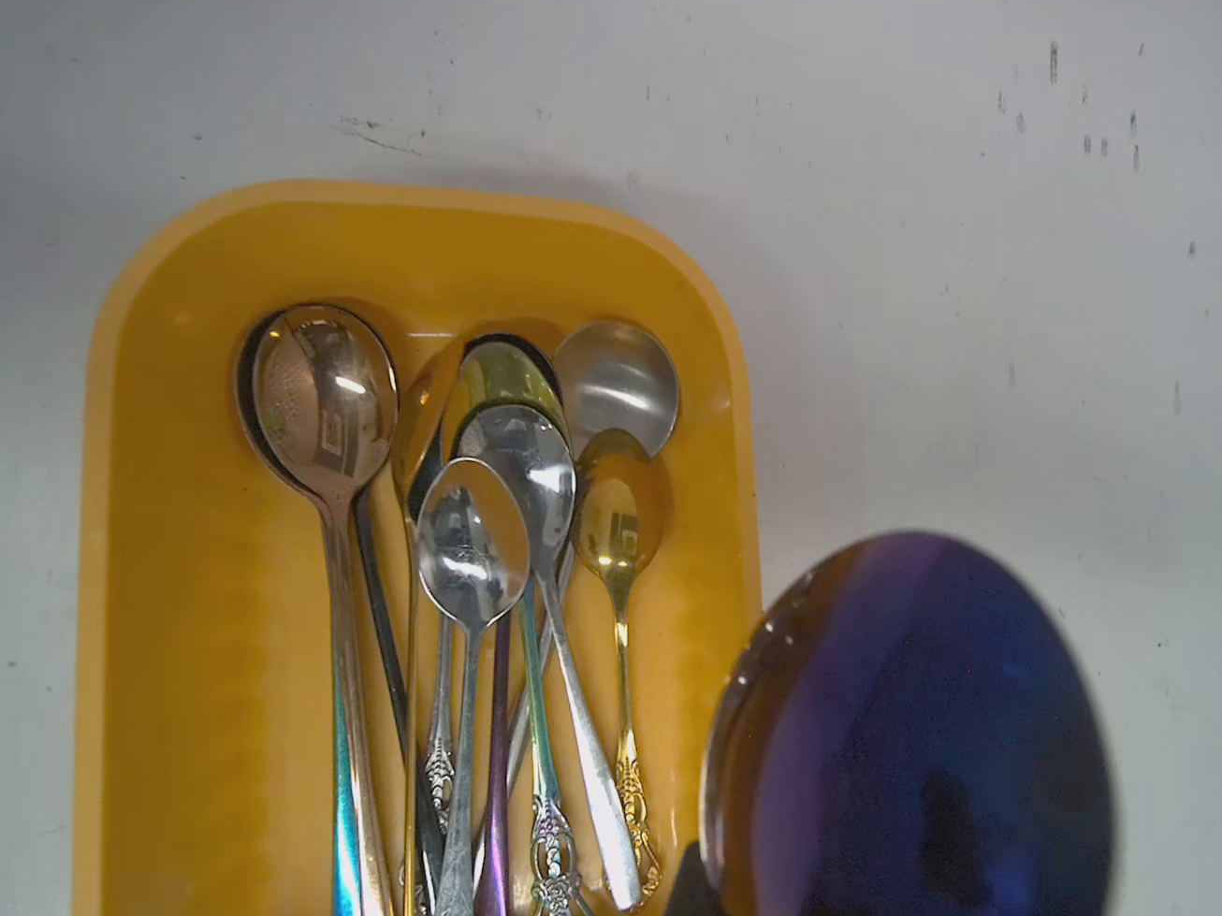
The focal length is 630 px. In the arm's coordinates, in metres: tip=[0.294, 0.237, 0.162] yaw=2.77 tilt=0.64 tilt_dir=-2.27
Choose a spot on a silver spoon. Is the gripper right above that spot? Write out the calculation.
Silver spoon: at (472, 528)
Going straight down, the gripper lands at: (595, 695)
Error right in the image ≈ -0.045 m
Error up in the image ≈ 0.055 m
Image right, in the arm's axes = (cos(yaw), sin(yaw)) = (cos(2.77), sin(2.77)) = (-0.932, 0.363)
Image up, in the arm's axes = (-sin(yaw), cos(yaw)) = (-0.363, -0.932)
Move = error right × image right + error up × image up = -0.045 × (-0.932, 0.363) + 0.055 × (-0.363, -0.932) = (0.022, -0.068) m
Target = tip + move = (0.294, 0.237) + (0.022, -0.068) = (0.316, 0.169) m
Distance to move = √(0.022² + (-0.068)²) = 0.071 m
Lined up (within 0.02 m)? 0.071 ≥ 0.02, so no
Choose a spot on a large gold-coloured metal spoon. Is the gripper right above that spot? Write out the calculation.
Large gold-coloured metal spoon: at (621, 519)
Going straight down, the gripper lands at: (595, 695)
Error right in the image ≈ 0.006 m
Error up in the image ≈ 0.061 m
Image right, in the arm's axes = (cos(yaw), sin(yaw)) = (cos(2.77), sin(2.77)) = (-0.932, 0.363)
Image up, in the arm's axes = (-sin(yaw), cos(yaw)) = (-0.363, -0.932)
Move = error right × image right + error up × image up = 0.006 × (-0.932, 0.363) + 0.061 × (-0.363, -0.932) = (-0.028, -0.055) m
Target = tip + move = (0.294, 0.237) + (-0.028, -0.055) = (0.266, 0.182) m
Distance to move = √((-0.028)² + (-0.055)²) = 0.062 m
Lined up (within 0.02 m)? 0.062 ≥ 0.02, so no
